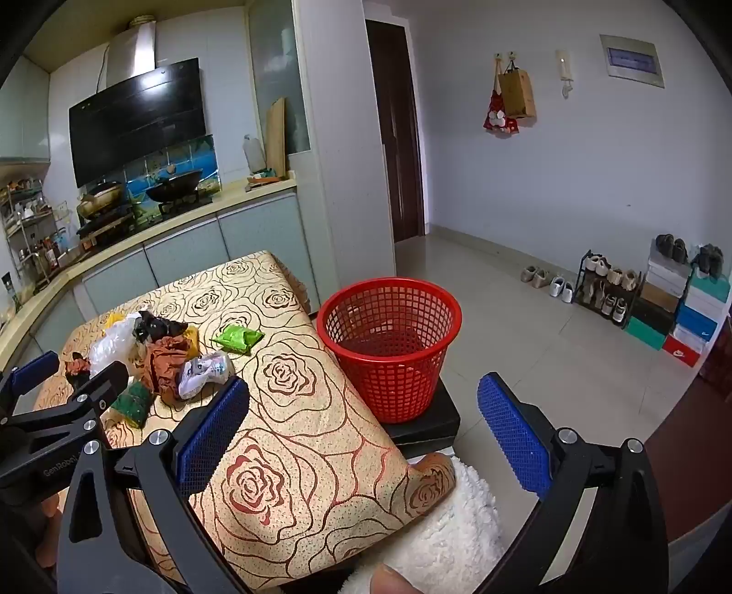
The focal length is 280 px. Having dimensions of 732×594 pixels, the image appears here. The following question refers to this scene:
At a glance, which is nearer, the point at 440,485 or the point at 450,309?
the point at 440,485

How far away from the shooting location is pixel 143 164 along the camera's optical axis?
111.0 cm

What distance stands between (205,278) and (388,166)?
1.94 meters

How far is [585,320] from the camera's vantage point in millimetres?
1233

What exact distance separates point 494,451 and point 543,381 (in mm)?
411

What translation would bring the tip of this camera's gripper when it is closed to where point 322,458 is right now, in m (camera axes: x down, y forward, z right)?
(0.101, 0.086, -0.036)

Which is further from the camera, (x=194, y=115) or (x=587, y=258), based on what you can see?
(x=587, y=258)

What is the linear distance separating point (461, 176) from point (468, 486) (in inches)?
88.05

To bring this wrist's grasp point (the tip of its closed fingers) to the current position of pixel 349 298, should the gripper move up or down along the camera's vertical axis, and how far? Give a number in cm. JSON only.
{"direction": "up", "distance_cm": 4.0}

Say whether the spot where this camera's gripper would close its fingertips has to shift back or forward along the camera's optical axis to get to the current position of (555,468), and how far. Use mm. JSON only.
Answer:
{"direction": "back", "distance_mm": 76}

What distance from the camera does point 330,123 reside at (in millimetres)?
906

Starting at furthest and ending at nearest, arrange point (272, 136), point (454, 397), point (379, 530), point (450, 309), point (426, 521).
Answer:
point (272, 136), point (454, 397), point (450, 309), point (426, 521), point (379, 530)

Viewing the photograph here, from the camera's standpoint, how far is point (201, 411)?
7.7cm

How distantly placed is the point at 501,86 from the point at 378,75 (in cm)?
97.6

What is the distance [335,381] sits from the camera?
29.4 cm

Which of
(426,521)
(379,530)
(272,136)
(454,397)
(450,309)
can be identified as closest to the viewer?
(379,530)

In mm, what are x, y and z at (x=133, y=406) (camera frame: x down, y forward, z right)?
(129, 238, -280)

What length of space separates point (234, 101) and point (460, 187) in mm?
1794

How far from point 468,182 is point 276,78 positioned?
1.60 meters

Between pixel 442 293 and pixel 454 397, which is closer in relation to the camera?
pixel 442 293

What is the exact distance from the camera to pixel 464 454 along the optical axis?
0.81m

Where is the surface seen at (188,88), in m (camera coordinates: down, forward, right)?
(-1.179, 0.994, -0.972)

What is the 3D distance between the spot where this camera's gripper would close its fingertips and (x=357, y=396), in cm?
15.8

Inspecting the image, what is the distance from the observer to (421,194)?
2400 mm

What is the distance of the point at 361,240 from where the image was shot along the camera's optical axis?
1.21 m

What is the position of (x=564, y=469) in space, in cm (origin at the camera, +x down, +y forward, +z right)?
(4.3, 4.8, 5.1)

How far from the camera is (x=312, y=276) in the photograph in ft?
4.76
